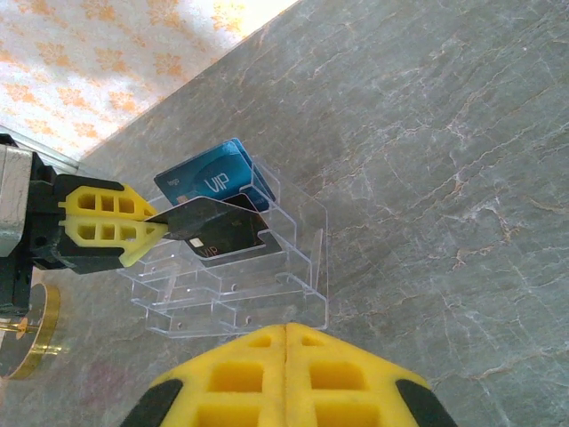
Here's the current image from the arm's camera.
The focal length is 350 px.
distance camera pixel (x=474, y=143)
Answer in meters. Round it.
0.25 m
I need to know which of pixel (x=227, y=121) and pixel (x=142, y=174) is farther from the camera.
pixel (x=142, y=174)
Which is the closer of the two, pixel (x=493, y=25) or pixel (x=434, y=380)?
pixel (x=434, y=380)
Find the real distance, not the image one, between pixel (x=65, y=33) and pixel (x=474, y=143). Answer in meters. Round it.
0.61 m
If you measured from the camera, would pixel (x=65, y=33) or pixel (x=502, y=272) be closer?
pixel (x=502, y=272)
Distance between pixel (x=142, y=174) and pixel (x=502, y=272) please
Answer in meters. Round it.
0.52 m
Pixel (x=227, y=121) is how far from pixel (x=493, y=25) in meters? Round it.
0.31 m
